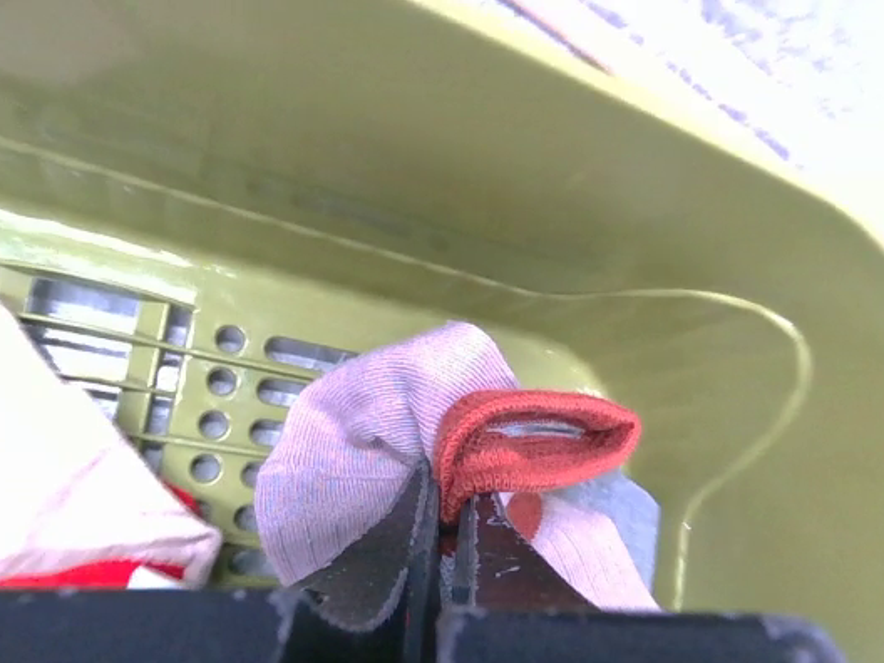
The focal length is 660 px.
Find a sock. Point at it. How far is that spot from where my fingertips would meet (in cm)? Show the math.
Where the fingertips would meet: at (458, 480), depth ≈ 14.9 cm
Sock: at (362, 424), depth ≈ 15.7 cm
Forward = object depth − fingertip depth = 15.7 − 14.9 = 0.8 cm
Right of the fingertips ≈ -2.3 cm
Down from the fingertips ≈ -1.2 cm
Total distance = √(forward² + right² + down²) = √(0.8² + (-2.3)² + (-1.2)²) = 2.7 cm
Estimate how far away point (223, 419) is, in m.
0.237
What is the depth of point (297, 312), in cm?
25.1
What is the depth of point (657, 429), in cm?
28.4
